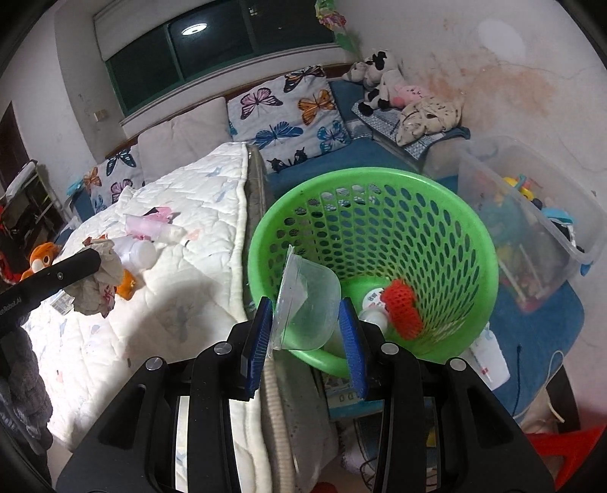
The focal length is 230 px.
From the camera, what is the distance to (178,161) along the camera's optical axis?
1.03 meters

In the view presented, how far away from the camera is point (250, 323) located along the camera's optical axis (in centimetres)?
9.6

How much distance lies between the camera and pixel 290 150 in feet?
3.56

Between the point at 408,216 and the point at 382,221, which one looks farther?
the point at 382,221

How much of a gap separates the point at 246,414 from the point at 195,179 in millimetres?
474

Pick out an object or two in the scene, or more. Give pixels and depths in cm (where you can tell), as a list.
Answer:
- red net (402, 307)
- clear storage box (531, 212)
- green basket (448, 212): 25.8 cm
- clear plastic cup (309, 303)

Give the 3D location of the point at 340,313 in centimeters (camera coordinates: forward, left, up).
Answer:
(11.6, -1.8, -3.6)

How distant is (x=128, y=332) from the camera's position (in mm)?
206

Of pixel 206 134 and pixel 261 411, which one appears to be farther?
pixel 206 134

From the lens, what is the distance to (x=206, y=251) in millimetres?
271

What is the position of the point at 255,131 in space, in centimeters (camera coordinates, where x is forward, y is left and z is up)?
(103.8, 24.2, 55.7)

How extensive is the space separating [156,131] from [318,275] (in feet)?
4.48

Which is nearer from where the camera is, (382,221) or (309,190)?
(309,190)

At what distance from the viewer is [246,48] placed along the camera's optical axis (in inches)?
54.82

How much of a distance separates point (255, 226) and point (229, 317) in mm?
143

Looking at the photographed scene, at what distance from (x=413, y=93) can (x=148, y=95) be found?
210.6 cm

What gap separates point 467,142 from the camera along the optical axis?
47.9cm

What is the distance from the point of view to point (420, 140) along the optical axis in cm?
72.2
